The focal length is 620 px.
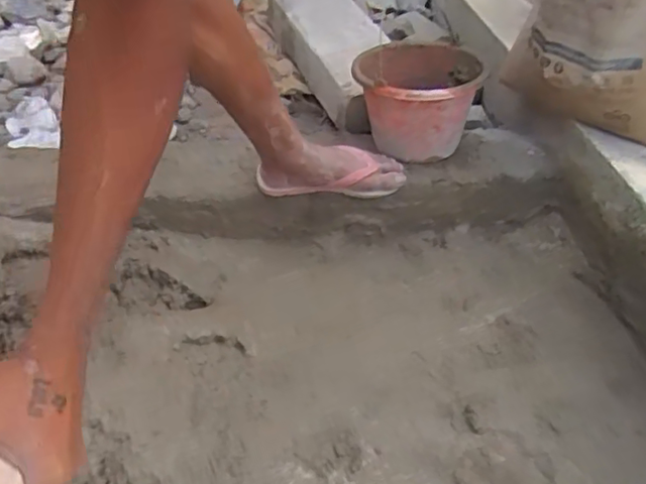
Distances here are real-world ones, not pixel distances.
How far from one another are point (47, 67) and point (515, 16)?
1123 mm

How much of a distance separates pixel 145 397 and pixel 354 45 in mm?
931

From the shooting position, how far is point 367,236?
1112 mm

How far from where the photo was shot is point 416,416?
83.9 centimetres

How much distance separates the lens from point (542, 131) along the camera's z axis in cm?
111.2

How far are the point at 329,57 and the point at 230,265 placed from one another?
0.521 meters

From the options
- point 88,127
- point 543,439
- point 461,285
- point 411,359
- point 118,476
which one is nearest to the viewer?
point 88,127

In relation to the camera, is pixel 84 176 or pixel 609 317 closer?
pixel 84 176

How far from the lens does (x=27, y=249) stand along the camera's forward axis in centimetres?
98.4

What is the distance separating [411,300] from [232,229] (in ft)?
1.054

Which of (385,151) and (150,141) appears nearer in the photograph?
(150,141)

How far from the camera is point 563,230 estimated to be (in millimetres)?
1051

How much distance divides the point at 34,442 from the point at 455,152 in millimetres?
877

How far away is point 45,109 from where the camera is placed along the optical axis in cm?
132.3

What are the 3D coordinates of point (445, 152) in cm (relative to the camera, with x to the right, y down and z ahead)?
(21.9, -15.9, 110.5)

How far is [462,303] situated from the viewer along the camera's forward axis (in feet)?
3.323

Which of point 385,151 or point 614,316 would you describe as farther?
point 385,151

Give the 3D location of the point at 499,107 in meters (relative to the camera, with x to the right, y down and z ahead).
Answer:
(0.365, -0.280, 1.287)

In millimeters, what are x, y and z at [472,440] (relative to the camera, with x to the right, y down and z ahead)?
(195, 258, 806)

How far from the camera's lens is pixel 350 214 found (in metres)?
1.066

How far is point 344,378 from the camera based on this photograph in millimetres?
902

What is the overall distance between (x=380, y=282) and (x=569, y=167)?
0.371 metres

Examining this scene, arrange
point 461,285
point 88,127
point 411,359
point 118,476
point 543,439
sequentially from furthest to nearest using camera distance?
1. point 461,285
2. point 411,359
3. point 543,439
4. point 118,476
5. point 88,127
